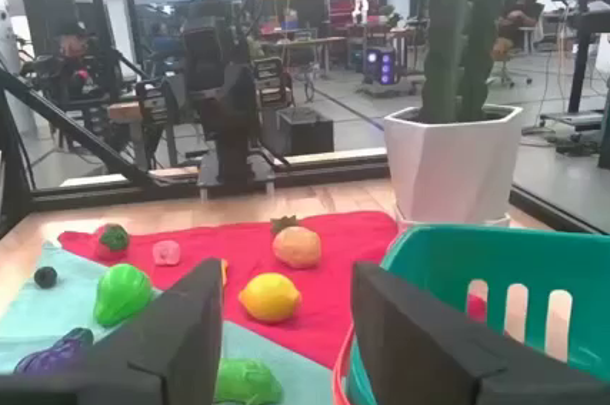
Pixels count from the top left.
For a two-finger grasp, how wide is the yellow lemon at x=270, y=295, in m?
Probably around 0.045 m.

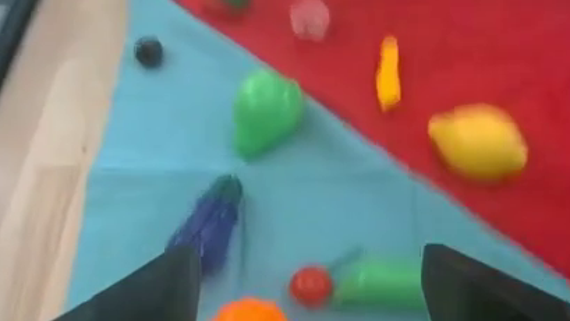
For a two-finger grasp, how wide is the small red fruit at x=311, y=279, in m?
Probably around 0.025 m.

